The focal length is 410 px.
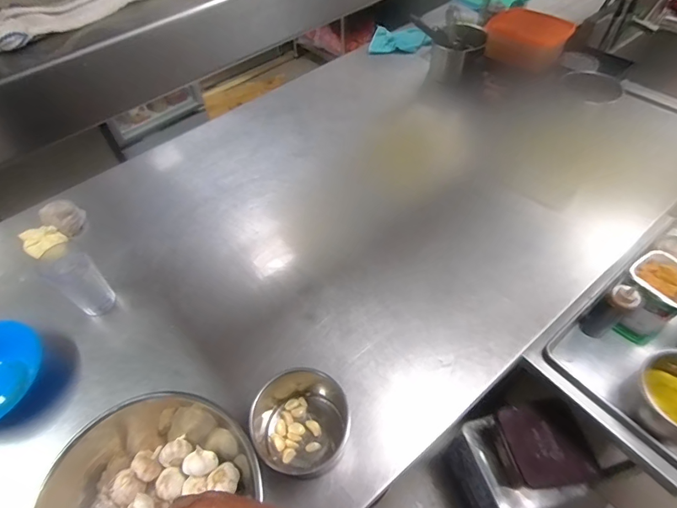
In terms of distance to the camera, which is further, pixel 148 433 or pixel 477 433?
pixel 477 433

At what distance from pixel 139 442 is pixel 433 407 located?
1.731 feet

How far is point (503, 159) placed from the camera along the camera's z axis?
3.495 feet

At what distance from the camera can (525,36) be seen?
3.867 feet

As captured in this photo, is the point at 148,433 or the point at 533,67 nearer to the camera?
the point at 148,433

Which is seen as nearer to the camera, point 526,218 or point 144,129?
point 526,218

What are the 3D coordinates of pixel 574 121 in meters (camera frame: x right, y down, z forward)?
(0.609, -0.344, 1.105)

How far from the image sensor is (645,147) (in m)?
1.055

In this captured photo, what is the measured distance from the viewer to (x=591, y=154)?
1.071 meters

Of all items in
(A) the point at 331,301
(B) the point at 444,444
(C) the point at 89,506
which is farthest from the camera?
(B) the point at 444,444

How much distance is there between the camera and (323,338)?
0.827 meters

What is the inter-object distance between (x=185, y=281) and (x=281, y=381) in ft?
1.172

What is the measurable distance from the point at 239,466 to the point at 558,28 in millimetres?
1314

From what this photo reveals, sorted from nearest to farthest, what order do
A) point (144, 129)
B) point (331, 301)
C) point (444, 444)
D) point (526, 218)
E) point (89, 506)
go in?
point (89, 506)
point (331, 301)
point (526, 218)
point (444, 444)
point (144, 129)

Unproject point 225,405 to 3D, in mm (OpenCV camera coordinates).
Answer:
(-201, 268, 705)

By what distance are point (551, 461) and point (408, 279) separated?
1.951 ft

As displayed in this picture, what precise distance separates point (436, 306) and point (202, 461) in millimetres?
526

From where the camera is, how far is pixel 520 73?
1179 millimetres

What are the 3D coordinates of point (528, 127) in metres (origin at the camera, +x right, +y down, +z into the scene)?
(0.507, -0.340, 1.134)

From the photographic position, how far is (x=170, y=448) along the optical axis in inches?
26.08

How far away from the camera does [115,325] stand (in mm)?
850

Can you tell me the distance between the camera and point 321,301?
87.3 centimetres

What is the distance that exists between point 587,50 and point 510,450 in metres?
1.171
